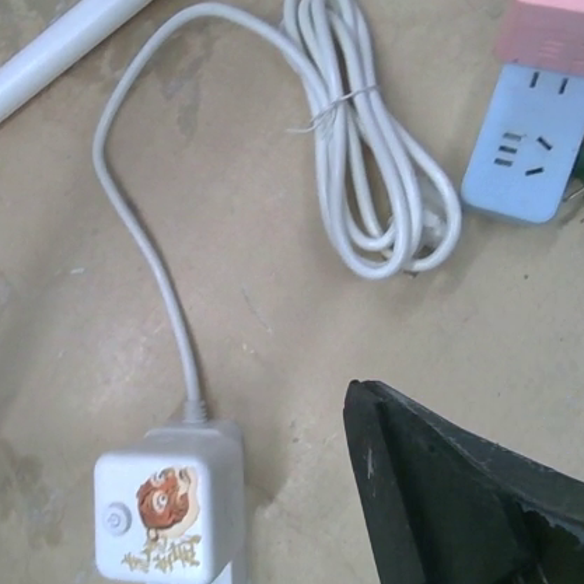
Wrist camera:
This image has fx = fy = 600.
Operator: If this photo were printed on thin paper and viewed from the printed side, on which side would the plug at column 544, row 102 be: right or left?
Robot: Right
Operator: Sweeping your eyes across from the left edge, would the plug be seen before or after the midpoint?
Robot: After
